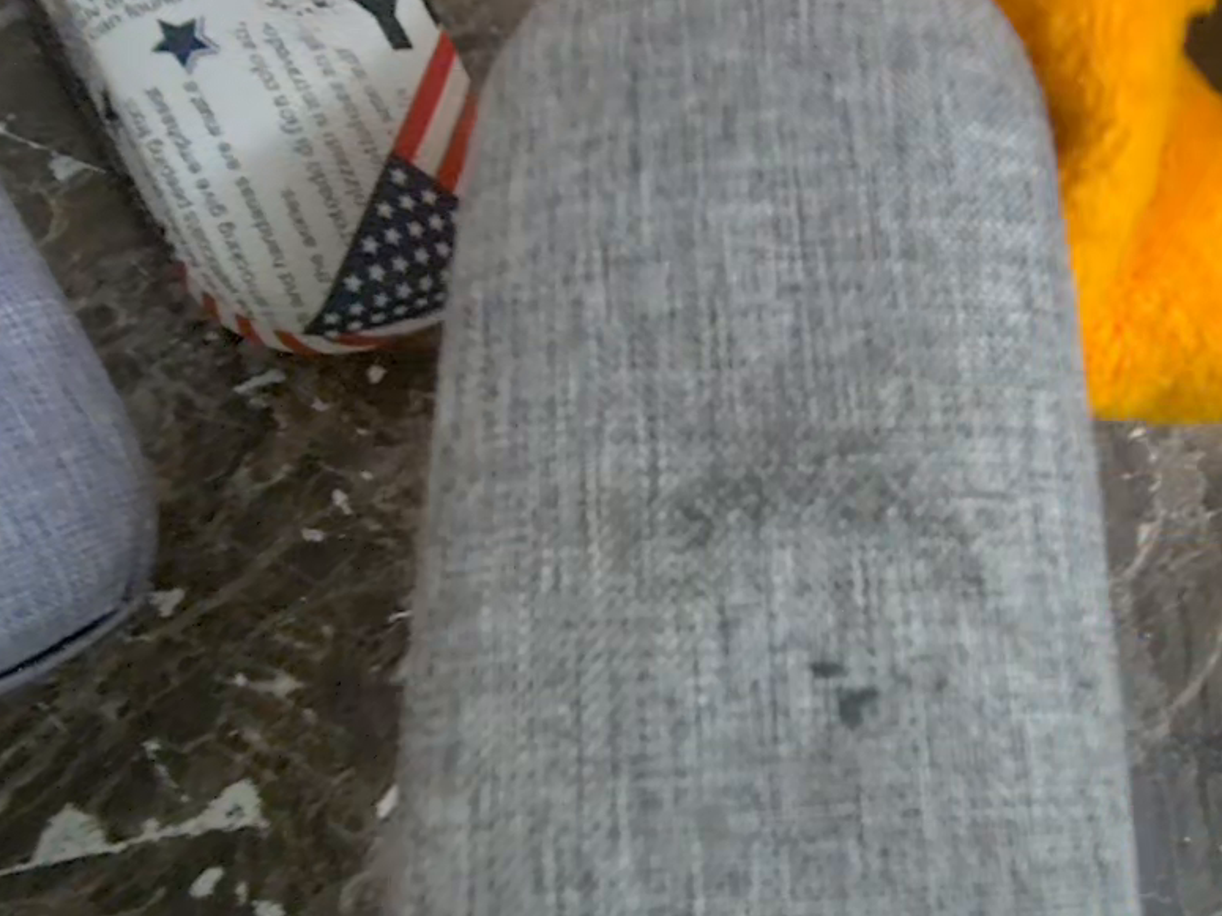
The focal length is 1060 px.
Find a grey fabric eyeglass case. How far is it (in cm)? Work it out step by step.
Position in the image: (757, 628)
Opposite edges: (404, 692), (1120, 692)
Span in the image = 1120 − 404 = 716 px
True span ≈ 5.6 cm
Distance from the camera = focal length × true span / span in the image = 1060 × 5.6 / 716 = 8.3 cm
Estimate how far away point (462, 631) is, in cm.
8.2
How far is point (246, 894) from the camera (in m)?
0.17
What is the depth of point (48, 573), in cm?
14.9
